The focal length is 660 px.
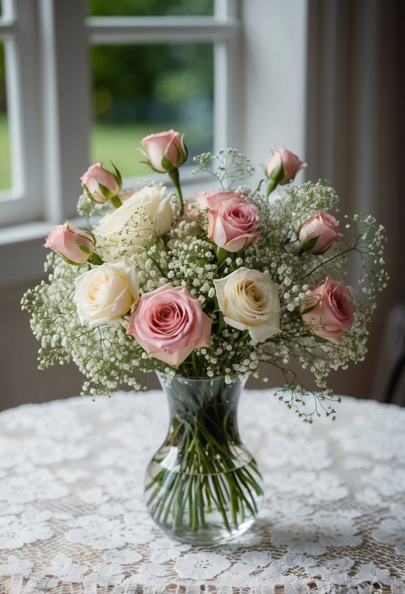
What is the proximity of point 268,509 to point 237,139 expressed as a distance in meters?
1.60

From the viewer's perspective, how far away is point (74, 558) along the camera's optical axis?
3.02ft

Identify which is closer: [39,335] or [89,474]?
[39,335]

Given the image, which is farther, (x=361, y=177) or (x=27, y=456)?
(x=361, y=177)

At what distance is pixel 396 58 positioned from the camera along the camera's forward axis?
2.40 m

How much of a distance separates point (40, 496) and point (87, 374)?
12.7 inches

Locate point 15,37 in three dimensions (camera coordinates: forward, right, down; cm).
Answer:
(175, -50, -69)

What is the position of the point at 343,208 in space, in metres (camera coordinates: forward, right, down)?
(2.38, 0.51, -0.32)

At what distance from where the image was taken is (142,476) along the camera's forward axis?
117 centimetres

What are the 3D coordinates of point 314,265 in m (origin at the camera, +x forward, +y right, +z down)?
(1.00, 0.17, -0.05)

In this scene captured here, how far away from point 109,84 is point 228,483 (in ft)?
38.6

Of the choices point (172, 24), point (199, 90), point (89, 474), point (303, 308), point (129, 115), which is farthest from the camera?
point (129, 115)

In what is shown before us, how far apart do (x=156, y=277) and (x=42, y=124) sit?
114cm

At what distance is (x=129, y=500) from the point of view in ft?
3.57

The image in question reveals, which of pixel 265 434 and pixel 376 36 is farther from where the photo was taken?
pixel 376 36

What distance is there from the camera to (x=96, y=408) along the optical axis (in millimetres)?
1413

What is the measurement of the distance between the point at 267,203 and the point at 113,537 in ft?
1.76

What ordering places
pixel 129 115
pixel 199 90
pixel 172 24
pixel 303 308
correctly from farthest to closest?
pixel 129 115
pixel 199 90
pixel 172 24
pixel 303 308

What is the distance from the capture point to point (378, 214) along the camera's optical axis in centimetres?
246

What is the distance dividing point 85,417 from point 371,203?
148 centimetres

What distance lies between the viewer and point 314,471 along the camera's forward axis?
118 cm

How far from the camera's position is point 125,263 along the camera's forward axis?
82 centimetres

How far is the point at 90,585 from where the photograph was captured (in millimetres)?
860
